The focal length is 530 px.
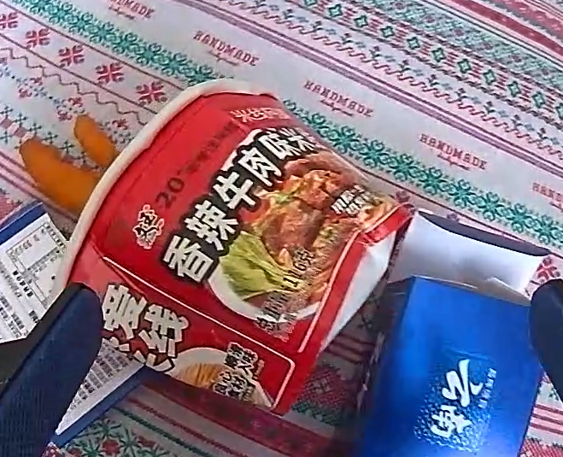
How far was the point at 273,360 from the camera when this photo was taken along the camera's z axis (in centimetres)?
15.8

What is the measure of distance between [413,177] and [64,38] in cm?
21.7

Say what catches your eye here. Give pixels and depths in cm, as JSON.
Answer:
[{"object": "red instant noodle cup", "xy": [225, 251], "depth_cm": 16.0}, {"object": "blue-and-white printed box", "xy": [11, 275], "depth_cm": 20.1}, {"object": "dark blue box", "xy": [429, 421], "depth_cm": 16.2}]

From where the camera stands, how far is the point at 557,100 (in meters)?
0.306

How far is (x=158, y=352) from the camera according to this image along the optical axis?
167mm

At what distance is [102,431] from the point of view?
19.7 cm

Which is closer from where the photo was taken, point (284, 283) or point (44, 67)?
point (284, 283)

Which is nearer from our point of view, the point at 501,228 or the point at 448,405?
the point at 448,405

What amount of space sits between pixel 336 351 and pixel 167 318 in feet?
0.290

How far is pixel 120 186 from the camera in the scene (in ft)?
0.537

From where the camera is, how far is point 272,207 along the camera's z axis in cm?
16.8

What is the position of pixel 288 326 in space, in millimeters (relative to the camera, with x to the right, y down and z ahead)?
(2, 29, 153)

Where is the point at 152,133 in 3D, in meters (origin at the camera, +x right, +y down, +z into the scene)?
(-0.043, -0.030, 0.168)

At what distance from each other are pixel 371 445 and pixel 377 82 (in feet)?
0.671

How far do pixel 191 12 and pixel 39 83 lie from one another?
0.330 feet

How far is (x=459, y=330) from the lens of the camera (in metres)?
0.168

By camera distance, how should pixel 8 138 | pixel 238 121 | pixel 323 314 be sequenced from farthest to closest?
1. pixel 8 138
2. pixel 238 121
3. pixel 323 314

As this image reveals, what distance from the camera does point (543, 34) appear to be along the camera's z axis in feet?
1.115
